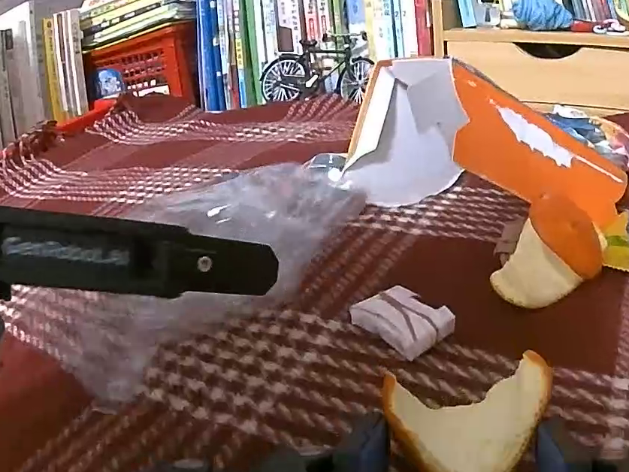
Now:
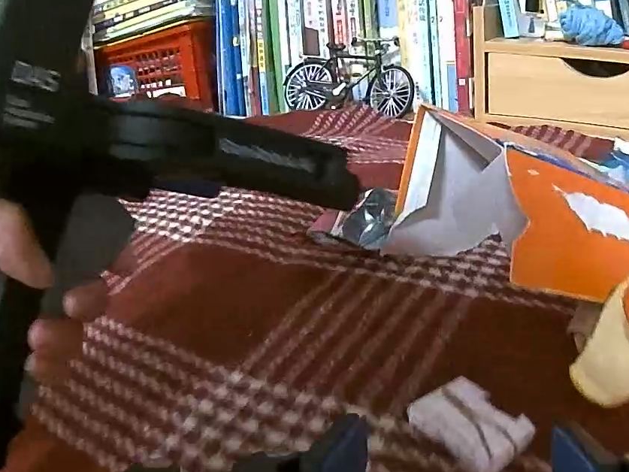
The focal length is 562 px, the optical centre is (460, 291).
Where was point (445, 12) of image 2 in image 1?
[407, 6]
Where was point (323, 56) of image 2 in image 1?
[296, 52]
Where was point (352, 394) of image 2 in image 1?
[306, 306]
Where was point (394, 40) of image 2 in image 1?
[362, 34]
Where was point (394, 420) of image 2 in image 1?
[340, 322]
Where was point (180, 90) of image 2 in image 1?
[164, 89]
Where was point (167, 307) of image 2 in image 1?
hidden
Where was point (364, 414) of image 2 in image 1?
[315, 319]
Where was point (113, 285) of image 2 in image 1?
hidden
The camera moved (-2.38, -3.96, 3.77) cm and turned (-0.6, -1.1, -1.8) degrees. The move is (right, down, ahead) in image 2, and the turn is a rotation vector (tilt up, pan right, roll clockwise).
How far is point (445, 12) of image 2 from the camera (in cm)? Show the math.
In image 1: (407, 6)
Lens distortion: too large to triangulate
Estimated depth ≈ 56.7 cm
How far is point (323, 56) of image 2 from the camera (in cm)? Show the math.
In image 1: (296, 52)
Lens distortion: too large to triangulate
Estimated depth ≈ 63.7 cm
